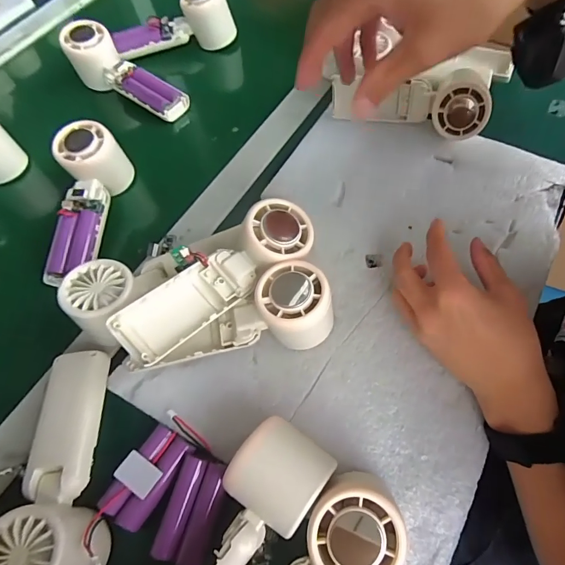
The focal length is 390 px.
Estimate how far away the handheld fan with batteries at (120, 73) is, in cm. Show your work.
Edges: (62, 28), (174, 122)
Physical size ~ 18.1 cm
Size in the image = sqrt((174 - 62)**2 + (122 - 28)**2) = 146 px
Depth = focal length * physical size / size in the image = 390 * 18.1 / 146 = 48.3 cm
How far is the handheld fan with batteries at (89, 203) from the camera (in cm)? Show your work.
Edges: (68, 123), (58, 286)
Physical size ~ 15.9 cm
Size in the image = sqrt((68 - 58)**2 + (286 - 123)**2) = 163 px
Depth = focal length * physical size / size in the image = 390 * 15.9 / 163 = 38.0 cm
